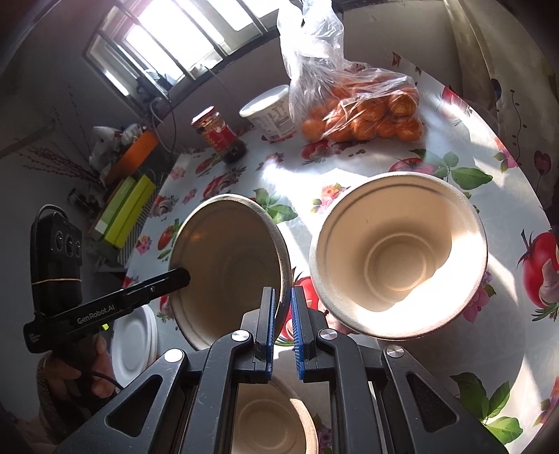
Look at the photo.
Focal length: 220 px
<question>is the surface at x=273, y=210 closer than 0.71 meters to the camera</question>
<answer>Yes.</answer>
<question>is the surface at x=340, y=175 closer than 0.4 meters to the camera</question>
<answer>Yes.</answer>
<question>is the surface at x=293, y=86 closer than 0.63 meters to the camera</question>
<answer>Yes.</answer>
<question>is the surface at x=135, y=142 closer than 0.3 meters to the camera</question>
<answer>No.</answer>
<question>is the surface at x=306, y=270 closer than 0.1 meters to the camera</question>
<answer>No.</answer>
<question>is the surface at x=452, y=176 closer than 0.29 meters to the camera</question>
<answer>Yes.</answer>
